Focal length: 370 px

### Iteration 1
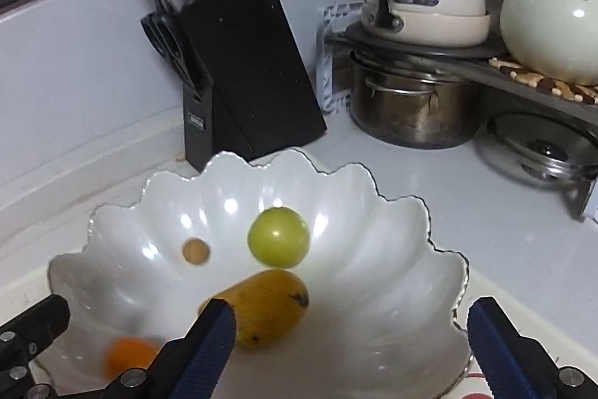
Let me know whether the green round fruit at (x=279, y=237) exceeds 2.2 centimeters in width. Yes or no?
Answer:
Yes

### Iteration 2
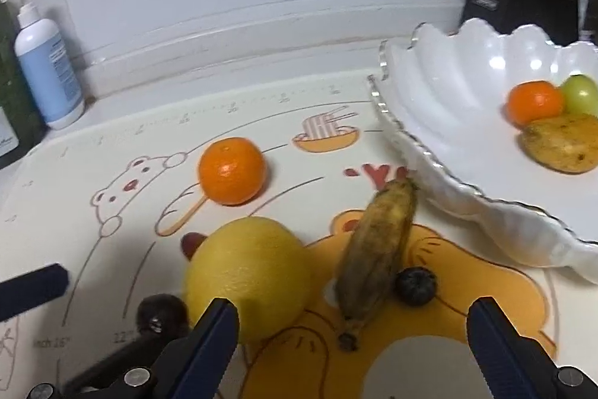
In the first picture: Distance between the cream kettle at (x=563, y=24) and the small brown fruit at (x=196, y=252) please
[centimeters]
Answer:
Somewhere around 41.7 centimeters.
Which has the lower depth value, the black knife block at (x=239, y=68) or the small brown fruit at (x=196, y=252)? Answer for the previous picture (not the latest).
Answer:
That's the small brown fruit.
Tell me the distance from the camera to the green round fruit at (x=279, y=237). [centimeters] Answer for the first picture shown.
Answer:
That's 26.6 centimeters.
